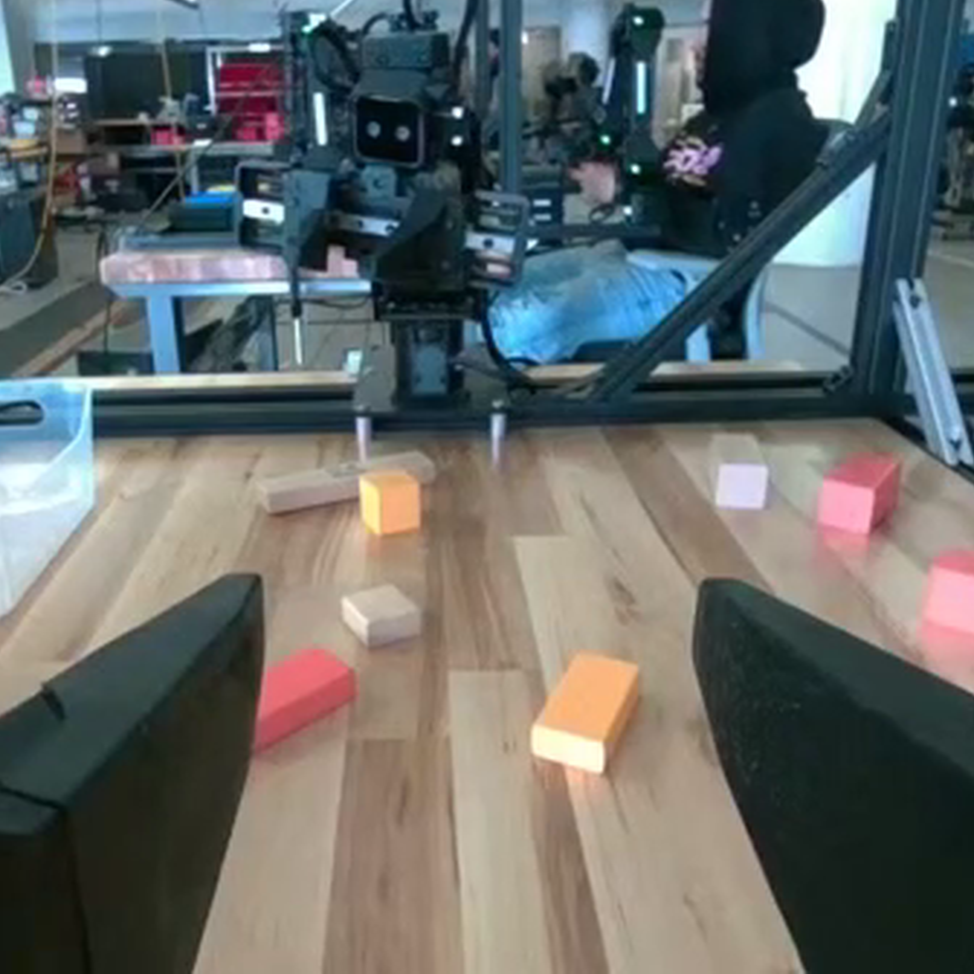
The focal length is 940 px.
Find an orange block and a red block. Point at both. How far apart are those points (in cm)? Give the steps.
Orange block: at (584, 711), depth ~ 37.8 cm
Red block: at (300, 697), depth ~ 39.5 cm
Offset in the image plane ~ 11.6 cm
Depth offset = 39.5 - 37.8 = 1.7 cm
Distance = sqrt(offset in the image plane**2 + depth offset**2) = sqrt(11.6**2 + 1.7**2) = 11.7 cm
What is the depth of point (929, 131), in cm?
65.5
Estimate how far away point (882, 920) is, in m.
0.073
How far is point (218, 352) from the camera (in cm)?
210.7
